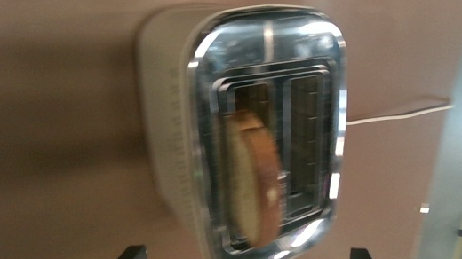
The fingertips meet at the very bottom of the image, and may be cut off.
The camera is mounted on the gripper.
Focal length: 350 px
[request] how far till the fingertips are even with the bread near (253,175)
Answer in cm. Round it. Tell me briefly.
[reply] I'd say 9cm.
